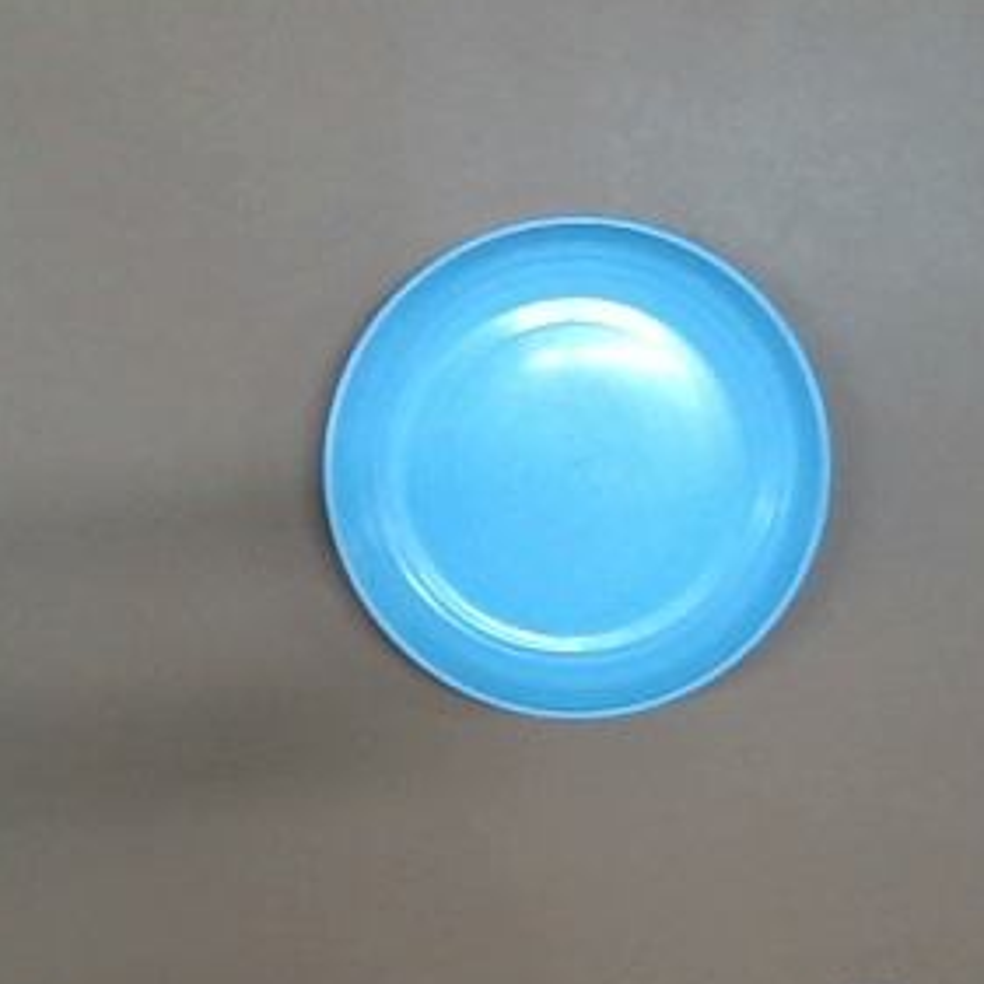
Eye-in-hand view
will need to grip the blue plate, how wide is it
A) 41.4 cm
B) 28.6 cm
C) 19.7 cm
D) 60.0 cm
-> C
